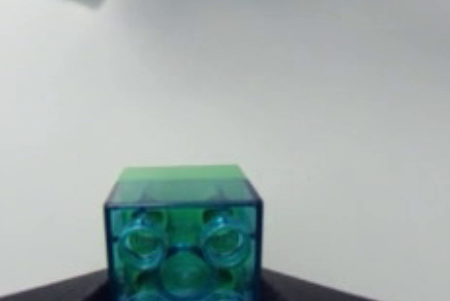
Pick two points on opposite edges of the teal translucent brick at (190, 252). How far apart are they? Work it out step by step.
Real size ≈ 3.2 cm
Endpoints: (107, 252), (260, 252)
Apparent size = 260 − 107 = 153 px
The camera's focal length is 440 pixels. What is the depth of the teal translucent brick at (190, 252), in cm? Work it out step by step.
Depth = focal length × real size ÷ apparent size = 440 × 3.2 ÷ 153 = 9.2 cm
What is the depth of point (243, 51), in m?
0.189
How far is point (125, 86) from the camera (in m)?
0.188
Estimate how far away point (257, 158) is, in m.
0.181
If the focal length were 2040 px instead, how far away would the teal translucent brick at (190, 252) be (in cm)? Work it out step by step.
Depth = focal length × real size ÷ apparent size = 2040 × 3.2 ÷ 153 = 42.7 cm
